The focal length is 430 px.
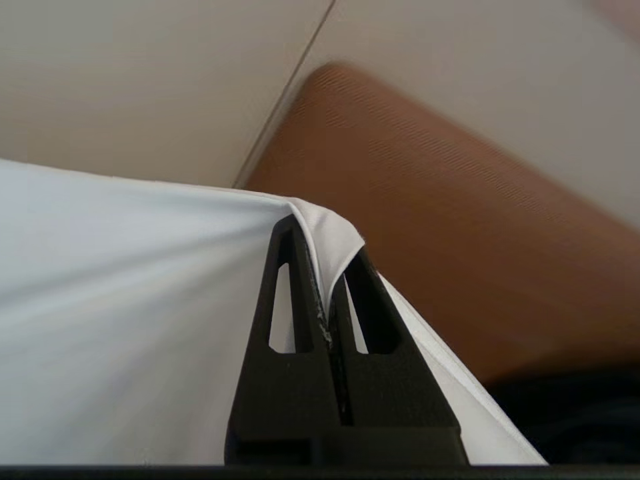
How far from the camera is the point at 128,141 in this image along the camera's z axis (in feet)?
1.231

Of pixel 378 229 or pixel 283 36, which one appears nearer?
pixel 283 36

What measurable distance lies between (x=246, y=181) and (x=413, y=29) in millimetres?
196

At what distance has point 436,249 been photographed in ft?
1.494

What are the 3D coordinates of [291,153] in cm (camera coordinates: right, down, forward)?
(-2.6, -7.5, 37.2)

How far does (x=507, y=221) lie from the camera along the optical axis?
1.526 ft

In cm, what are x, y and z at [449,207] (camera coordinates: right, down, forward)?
(12.5, -3.3, 43.2)

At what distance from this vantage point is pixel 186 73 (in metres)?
0.344

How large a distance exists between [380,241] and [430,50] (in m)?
0.176

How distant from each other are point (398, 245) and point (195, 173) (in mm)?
211

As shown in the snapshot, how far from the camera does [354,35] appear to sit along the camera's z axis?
339 mm

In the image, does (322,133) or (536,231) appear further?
(536,231)

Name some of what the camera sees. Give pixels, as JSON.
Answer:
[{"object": "brown headboard", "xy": [490, 220]}]

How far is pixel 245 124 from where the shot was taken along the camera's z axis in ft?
1.236

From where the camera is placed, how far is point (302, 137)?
0.366 m

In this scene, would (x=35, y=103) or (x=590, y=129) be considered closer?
(x=35, y=103)

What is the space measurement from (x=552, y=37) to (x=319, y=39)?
0.699 ft

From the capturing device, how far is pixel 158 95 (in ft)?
1.157
